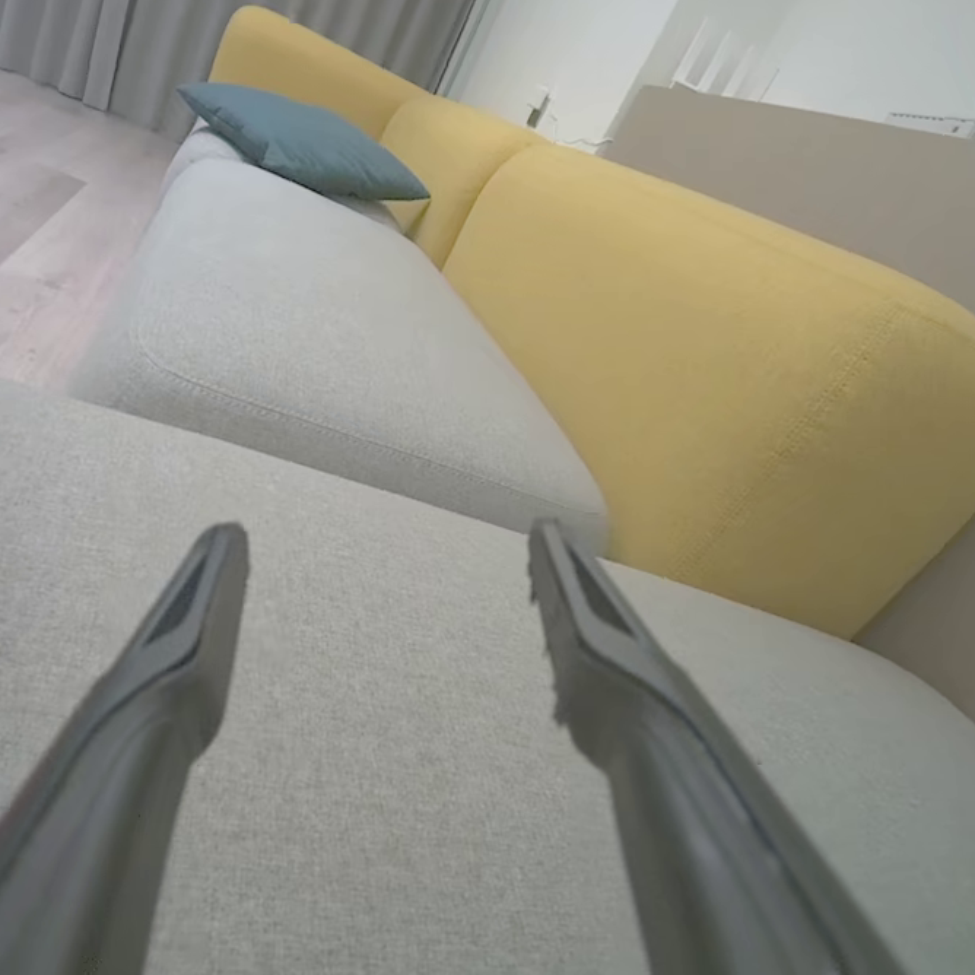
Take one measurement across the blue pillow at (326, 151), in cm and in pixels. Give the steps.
True size ≈ 65.9 cm
Edge pixels: (178, 89), (428, 195)
Size in pixels = √((428 - 178)² + (195 - 89)²) = 272 px
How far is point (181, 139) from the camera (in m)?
3.395
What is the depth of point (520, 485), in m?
0.723
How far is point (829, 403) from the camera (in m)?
0.670
